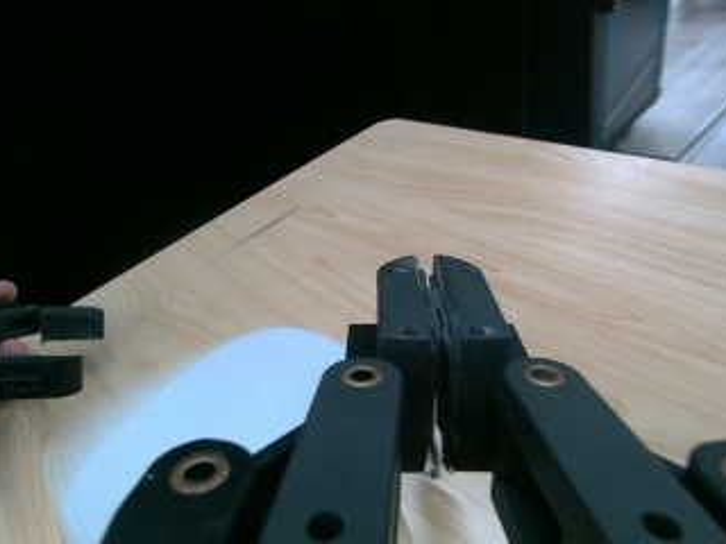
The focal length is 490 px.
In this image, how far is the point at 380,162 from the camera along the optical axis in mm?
530

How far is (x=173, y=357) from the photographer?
36.6cm

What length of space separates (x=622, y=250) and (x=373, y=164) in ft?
0.924

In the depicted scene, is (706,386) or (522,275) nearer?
(706,386)

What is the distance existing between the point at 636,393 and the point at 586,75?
4.287ft

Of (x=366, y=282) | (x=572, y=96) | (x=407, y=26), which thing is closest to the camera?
(x=366, y=282)

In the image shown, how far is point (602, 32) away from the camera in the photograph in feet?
4.186

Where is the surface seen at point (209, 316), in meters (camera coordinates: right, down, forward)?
(-0.120, 0.035, 0.392)

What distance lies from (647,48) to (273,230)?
5.828ft

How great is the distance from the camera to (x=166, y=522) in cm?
5.0

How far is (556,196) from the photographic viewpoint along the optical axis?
396 millimetres

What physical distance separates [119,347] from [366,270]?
7.96 inches

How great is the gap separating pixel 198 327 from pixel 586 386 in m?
0.357

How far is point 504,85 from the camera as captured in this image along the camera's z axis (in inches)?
51.98

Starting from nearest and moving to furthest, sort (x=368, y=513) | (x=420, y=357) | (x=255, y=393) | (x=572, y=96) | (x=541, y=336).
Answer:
1. (x=368, y=513)
2. (x=420, y=357)
3. (x=541, y=336)
4. (x=255, y=393)
5. (x=572, y=96)

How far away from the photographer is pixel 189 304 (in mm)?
413

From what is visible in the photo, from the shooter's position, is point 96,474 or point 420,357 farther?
point 96,474

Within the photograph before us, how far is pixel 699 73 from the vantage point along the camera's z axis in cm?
192.5

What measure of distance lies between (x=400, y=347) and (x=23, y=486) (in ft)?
1.085

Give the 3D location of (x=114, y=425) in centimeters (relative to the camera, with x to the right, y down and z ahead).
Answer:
(-16.2, 10.0, 32.7)

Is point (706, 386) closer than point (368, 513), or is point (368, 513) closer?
point (368, 513)

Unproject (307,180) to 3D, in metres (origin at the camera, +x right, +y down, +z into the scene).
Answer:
(-0.060, -0.100, 0.541)

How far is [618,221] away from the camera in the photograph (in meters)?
0.353
